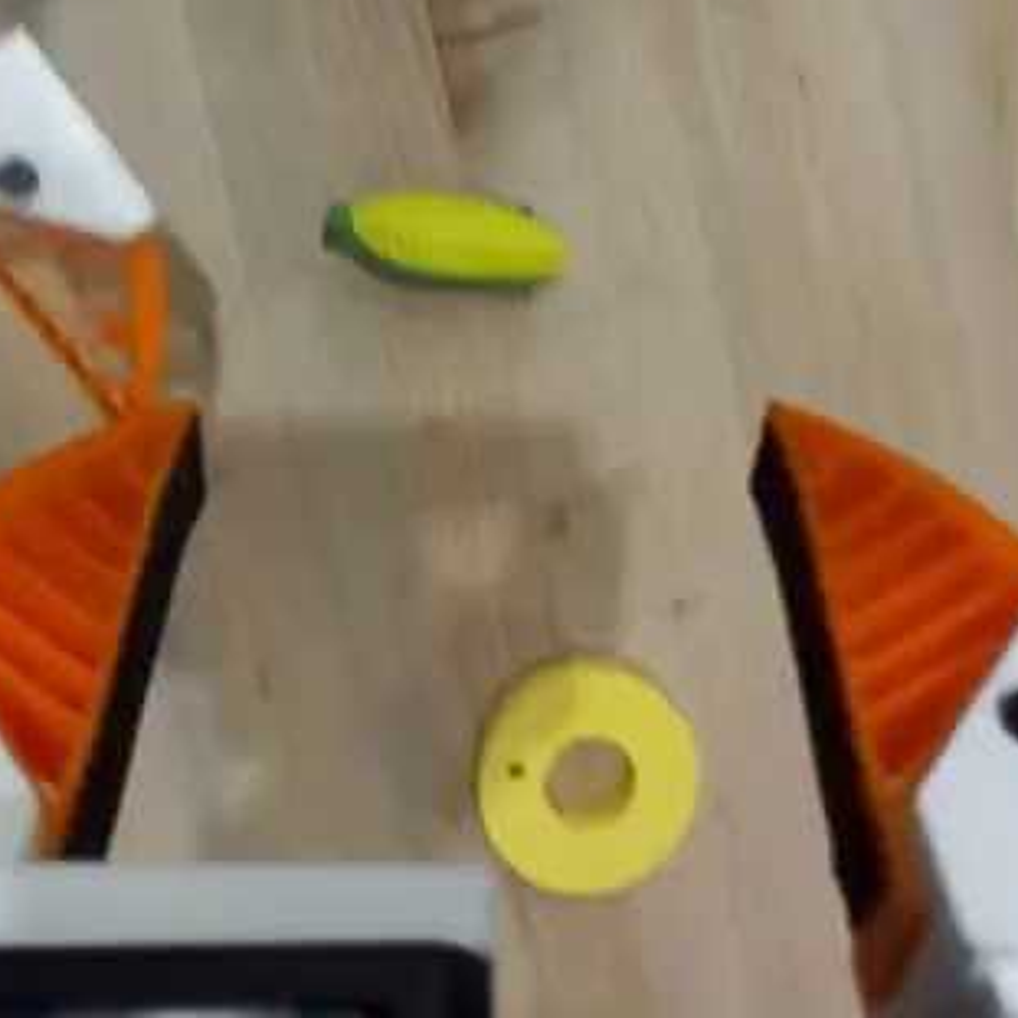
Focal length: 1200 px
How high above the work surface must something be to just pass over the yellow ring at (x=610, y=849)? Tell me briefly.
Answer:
Its top is 1.6 centimeters up.
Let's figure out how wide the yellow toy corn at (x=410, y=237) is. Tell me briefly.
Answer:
Roughly 3.3 centimeters.
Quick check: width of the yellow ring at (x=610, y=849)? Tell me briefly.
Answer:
It measures about 8.9 centimeters.
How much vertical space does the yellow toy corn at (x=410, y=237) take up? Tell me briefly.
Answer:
It's 3.2 centimeters tall.
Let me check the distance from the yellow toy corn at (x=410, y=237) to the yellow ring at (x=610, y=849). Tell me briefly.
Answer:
My estimate is 25.0 centimeters.
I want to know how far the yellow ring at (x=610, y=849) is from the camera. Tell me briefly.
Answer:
Roughly 46.9 centimeters from the viewpoint.
